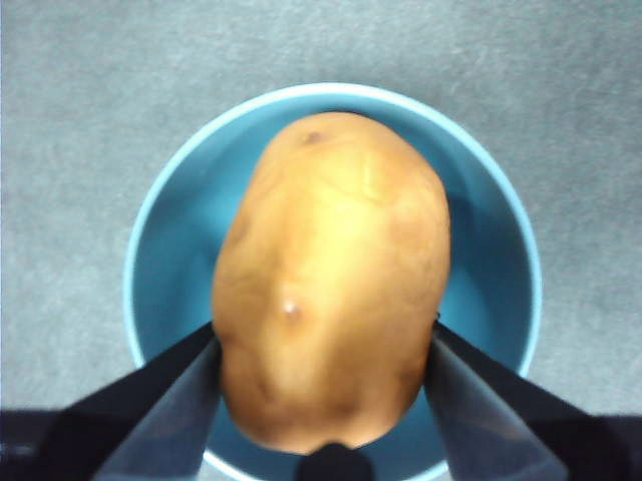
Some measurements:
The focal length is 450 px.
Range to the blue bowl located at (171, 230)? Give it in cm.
The depth is 14.8cm.
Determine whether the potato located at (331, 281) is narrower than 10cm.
Yes
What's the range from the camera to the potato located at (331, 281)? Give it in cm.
9.1cm or so.
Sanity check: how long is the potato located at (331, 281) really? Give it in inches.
I make the potato located at (331, 281) about 3.2in.
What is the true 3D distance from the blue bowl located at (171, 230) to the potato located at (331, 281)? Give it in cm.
approx 7.7cm
